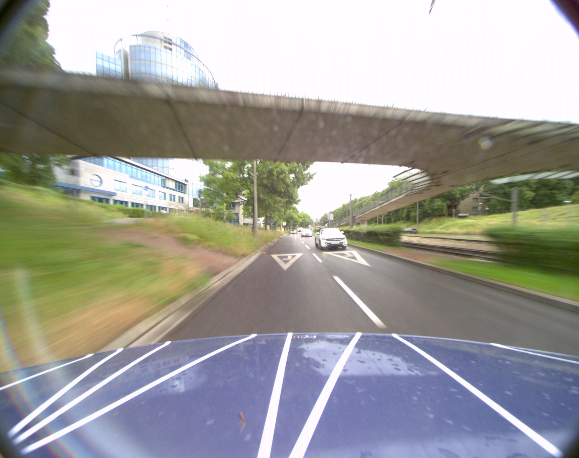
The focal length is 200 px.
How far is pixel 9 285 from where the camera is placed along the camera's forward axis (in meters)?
3.17

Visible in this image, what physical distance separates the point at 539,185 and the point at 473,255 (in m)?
60.1

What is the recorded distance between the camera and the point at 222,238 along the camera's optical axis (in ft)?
34.8

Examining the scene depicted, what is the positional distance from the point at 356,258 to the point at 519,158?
36.7ft

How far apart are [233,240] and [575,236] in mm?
12608

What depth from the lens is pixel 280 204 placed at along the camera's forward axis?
26.5 m

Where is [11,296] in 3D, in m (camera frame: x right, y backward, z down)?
(-3.98, -2.90, 0.93)

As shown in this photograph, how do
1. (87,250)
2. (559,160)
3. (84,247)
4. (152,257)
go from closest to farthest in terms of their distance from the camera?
(87,250) < (84,247) < (152,257) < (559,160)

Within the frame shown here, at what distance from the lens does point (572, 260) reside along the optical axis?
5055 millimetres

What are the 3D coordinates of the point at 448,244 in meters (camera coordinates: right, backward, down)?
(13.03, -16.77, 1.07)

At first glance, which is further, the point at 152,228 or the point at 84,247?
the point at 152,228

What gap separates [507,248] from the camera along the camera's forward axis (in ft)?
21.5

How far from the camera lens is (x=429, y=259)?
29.3ft

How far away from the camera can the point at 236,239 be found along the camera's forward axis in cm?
1122

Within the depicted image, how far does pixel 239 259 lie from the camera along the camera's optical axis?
31.3 feet

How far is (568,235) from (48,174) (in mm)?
35792

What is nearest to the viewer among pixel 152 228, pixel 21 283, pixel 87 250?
pixel 21 283

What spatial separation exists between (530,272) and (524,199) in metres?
64.9

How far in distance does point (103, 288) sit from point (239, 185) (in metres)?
14.2

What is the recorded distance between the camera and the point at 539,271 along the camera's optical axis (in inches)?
222

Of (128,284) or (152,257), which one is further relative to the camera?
(152,257)

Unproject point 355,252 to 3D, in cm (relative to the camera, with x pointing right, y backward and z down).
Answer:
(385, -1212, 128)

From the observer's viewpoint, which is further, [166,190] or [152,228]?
[166,190]
